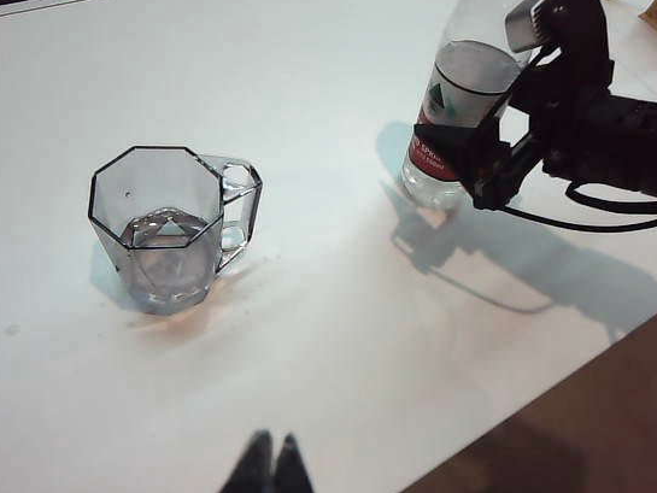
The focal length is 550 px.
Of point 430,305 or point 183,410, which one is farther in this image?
point 430,305

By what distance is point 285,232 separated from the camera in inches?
18.00

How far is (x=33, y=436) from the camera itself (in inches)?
13.70

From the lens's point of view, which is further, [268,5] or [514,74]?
[268,5]

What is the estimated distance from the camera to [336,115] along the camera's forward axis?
0.538m

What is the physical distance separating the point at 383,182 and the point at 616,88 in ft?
1.096

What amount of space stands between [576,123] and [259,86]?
0.305 m

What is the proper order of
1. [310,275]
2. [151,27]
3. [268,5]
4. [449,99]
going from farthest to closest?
[268,5], [151,27], [310,275], [449,99]

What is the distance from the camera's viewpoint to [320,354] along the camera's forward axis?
1.332 ft

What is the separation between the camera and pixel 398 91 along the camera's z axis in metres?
0.570

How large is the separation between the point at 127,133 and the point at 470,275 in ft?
1.064

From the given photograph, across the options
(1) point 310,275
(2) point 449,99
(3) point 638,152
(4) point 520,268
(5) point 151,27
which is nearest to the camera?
(3) point 638,152

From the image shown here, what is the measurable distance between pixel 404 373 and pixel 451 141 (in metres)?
0.176

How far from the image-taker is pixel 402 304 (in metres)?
0.439

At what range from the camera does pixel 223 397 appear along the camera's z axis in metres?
0.379

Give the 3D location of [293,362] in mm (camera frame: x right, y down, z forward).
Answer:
(-25, 84, 400)

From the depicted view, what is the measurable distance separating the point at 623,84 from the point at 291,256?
46.6 centimetres

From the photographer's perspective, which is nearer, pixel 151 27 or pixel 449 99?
pixel 449 99

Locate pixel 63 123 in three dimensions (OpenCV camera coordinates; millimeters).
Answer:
(-231, -107, 477)

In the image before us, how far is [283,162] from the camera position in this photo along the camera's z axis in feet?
1.627

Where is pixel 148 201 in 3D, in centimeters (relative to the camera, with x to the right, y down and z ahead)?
(-12.9, -3.2, 39.2)

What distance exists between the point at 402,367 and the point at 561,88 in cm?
22.3

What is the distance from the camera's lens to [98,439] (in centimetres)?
35.3
